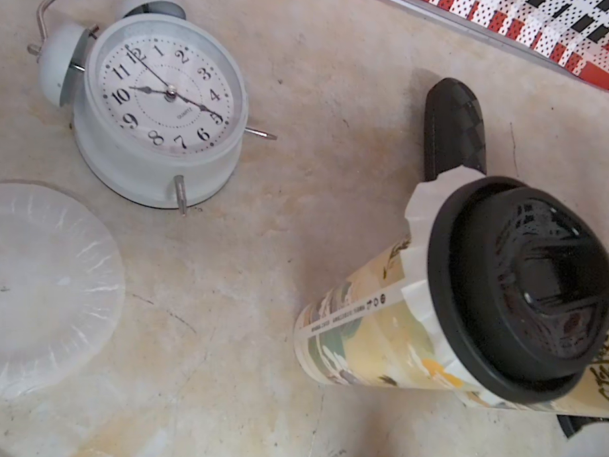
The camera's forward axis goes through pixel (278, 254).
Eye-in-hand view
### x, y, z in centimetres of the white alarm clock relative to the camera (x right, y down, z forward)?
(-8.9, -10.4, 29.1)

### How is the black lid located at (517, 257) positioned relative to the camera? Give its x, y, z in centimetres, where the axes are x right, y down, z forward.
(8.9, 0.1, 17.3)

